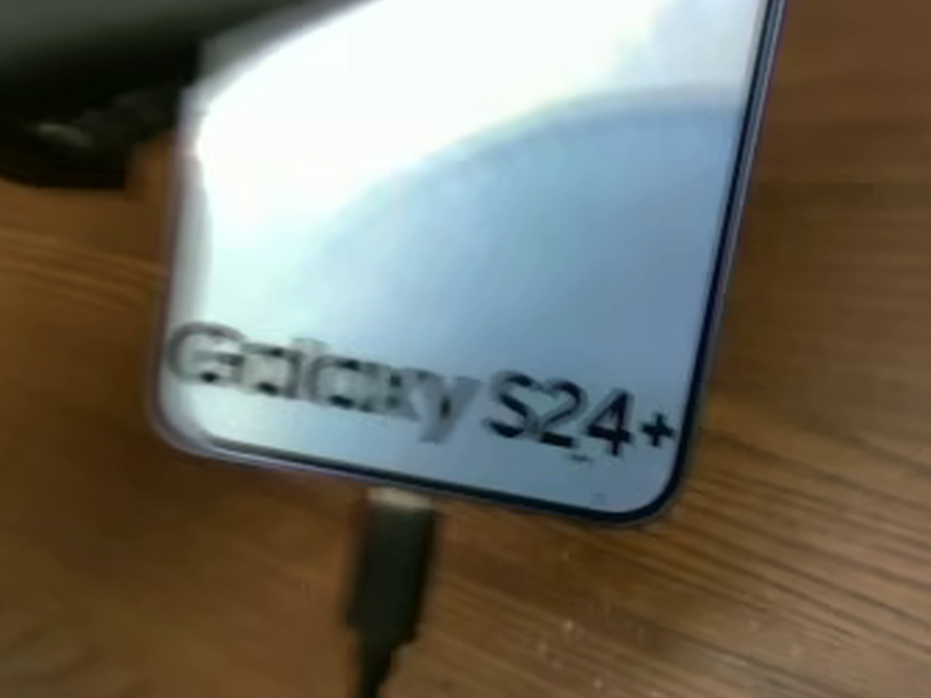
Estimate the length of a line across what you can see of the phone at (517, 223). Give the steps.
True span ≈ 7.3 cm
Edge pixels: (182, 167), (729, 259)
Span in pixels = sqrt((729 - 182)^2 + (259 - 167)^2) = 555 px
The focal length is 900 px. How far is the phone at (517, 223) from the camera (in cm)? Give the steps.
Depth = focal length * true span / span in pixels = 900 * 7.3 / 555 = 11.8 cm
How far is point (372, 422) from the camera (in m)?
0.122
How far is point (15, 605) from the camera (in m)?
0.380
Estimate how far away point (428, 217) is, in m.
0.118
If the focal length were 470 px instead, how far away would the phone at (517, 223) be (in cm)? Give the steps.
Depth = focal length * true span / span in pixels = 470 * 7.3 / 555 = 6.2 cm
